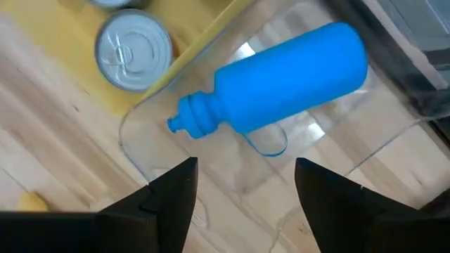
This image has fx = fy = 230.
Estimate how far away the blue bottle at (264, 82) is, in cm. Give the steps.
True size: about 6.8 cm
Opposite edges: (253, 55), (279, 119)
Size in pixels = sqrt((279 - 253)^2 + (119 - 55)^2) = 69 px
Distance = focal length * true size / size in pixels = 230 * 6.8 / 69 = 22.7 cm
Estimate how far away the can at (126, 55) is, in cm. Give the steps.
True size: about 8.4 cm
Opposite edges: (105, 77), (159, 23)
Size in pixels = sqrt((159 - 105)^2 + (77 - 23)^2) = 76 px
Distance = focal length * true size / size in pixels = 230 * 8.4 / 76 = 25.4 cm
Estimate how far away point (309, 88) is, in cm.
21.3
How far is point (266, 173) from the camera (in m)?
0.30
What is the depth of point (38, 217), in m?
0.04
